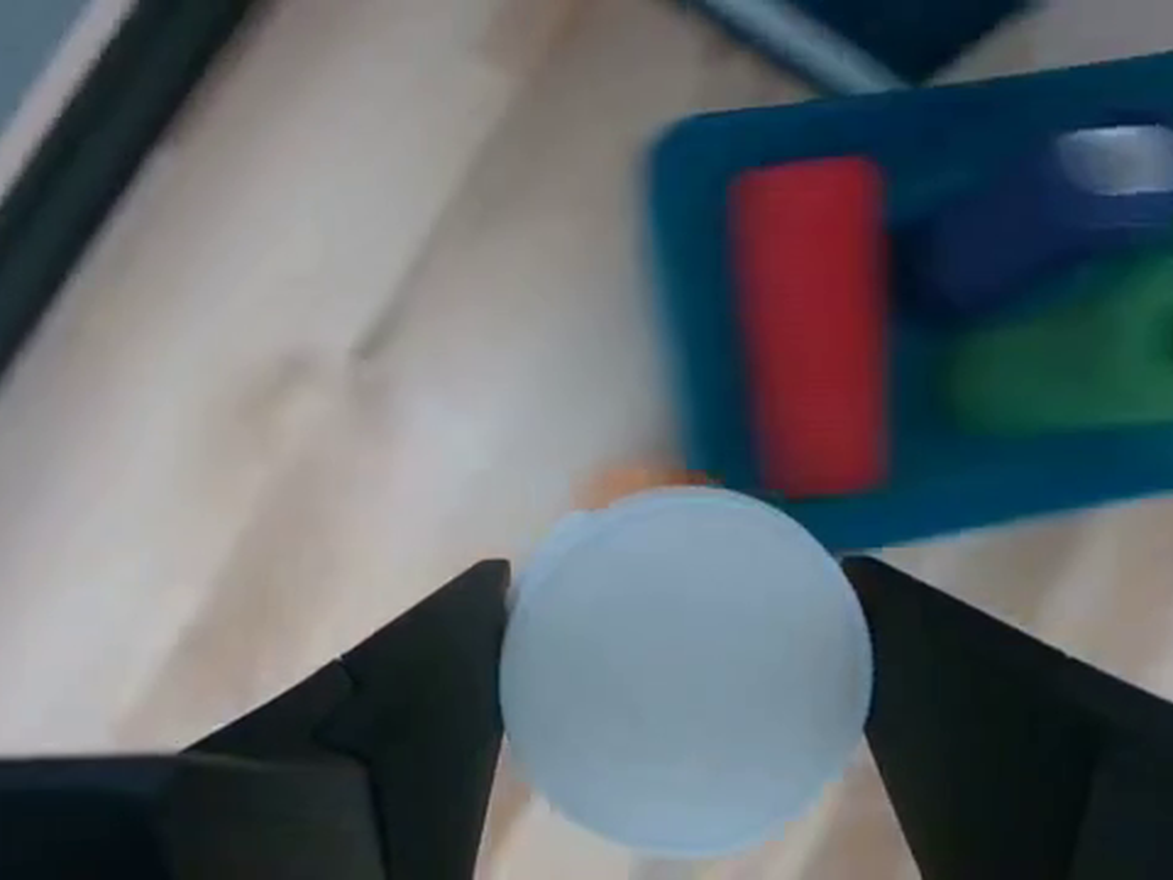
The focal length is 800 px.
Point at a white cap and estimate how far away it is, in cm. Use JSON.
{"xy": [680, 666], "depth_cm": 9.1}
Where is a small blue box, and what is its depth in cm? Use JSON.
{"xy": [1022, 233], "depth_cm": 20.7}
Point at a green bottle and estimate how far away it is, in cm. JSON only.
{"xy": [1120, 367], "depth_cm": 19.1}
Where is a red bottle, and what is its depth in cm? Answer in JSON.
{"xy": [810, 319], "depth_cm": 24.5}
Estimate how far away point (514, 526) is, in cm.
27.4
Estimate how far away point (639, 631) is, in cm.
9.1
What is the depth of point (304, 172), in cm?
27.2
